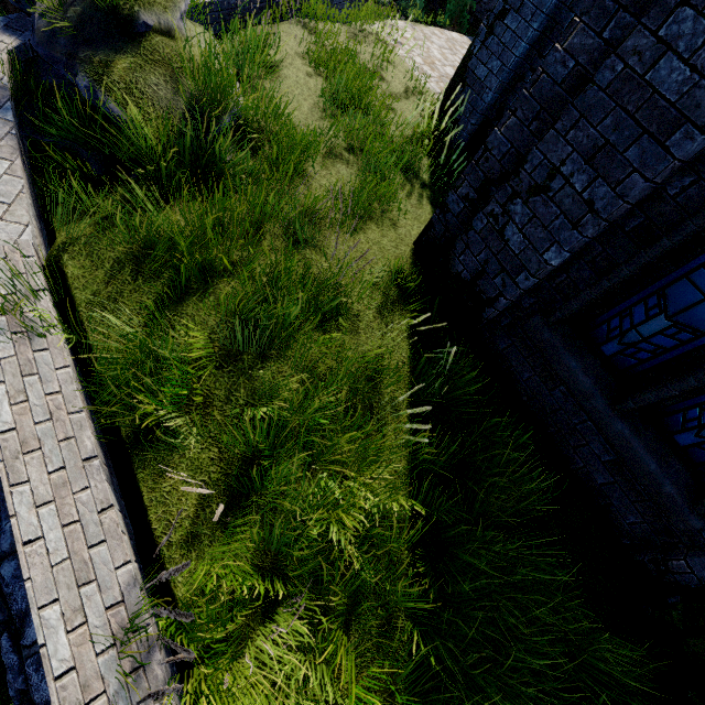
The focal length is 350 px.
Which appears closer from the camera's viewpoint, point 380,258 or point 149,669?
point 149,669

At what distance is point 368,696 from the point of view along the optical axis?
2346 mm

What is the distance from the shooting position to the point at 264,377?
3.20 meters

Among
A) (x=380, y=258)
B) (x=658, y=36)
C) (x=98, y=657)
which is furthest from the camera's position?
(x=380, y=258)

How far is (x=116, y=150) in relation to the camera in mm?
3939

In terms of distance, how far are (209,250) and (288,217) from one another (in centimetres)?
110

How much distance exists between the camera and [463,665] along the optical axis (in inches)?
105

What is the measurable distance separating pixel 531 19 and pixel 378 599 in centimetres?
802

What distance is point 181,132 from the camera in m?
4.02

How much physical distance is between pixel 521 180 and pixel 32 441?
4.55 metres

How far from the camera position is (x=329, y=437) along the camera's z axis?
2986mm

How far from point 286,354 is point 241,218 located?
1.68m

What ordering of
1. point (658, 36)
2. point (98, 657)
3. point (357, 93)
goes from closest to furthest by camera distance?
point (98, 657) → point (658, 36) → point (357, 93)

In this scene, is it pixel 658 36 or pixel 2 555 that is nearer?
pixel 658 36

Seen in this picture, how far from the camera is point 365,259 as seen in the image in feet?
14.9

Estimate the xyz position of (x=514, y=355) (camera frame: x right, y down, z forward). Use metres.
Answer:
(1.94, 0.03, 4.21)

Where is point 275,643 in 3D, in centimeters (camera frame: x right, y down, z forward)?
(-52, 196, 238)

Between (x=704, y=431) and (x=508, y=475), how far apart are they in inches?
66.5

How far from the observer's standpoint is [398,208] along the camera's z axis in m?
5.15

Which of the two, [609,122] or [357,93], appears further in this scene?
[357,93]

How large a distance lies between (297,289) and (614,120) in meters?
3.07

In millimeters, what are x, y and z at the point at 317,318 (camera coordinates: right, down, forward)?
(-332, -321, 3373)

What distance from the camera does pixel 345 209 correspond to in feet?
14.8
